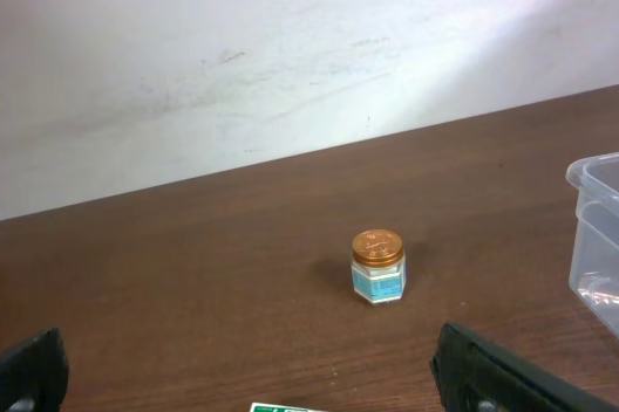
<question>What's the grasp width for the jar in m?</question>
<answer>0.041 m</answer>
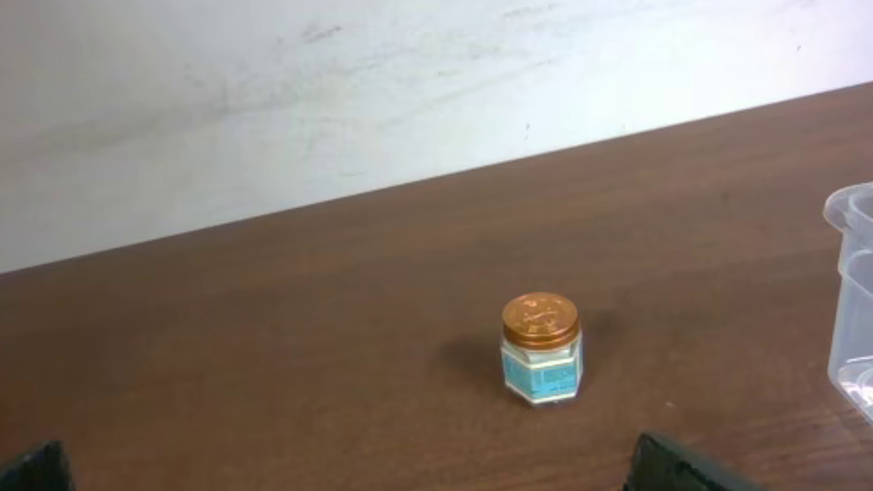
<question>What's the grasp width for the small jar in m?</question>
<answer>0.040 m</answer>
